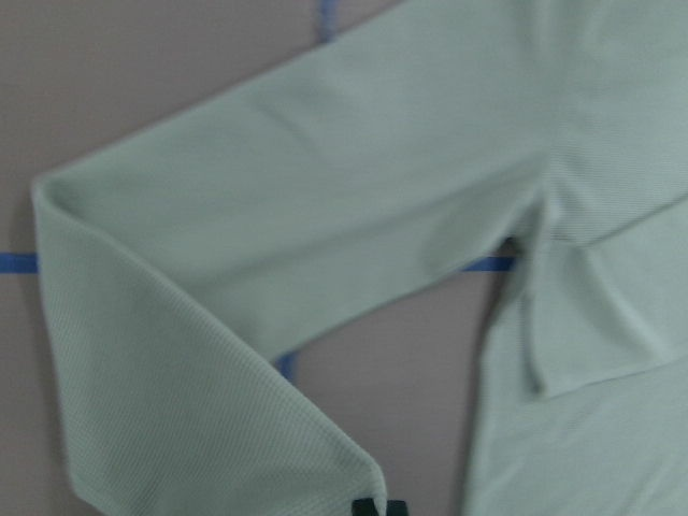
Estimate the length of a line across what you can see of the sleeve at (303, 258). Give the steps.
Actual span: about 24.3 cm
Opposite edges: (40, 258), (476, 258)
Span in pixels = 476 - 40 = 436 px
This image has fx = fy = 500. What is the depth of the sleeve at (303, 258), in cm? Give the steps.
Depth = focal length * actual span / span in pixels = 500 * 24.3 / 436 = 27.9 cm
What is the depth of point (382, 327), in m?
0.306
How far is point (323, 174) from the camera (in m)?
0.276
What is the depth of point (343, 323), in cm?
29.5
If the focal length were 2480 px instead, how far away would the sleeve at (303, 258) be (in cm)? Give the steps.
Depth = focal length * actual span / span in pixels = 2480 * 24.3 / 436 = 138.2 cm
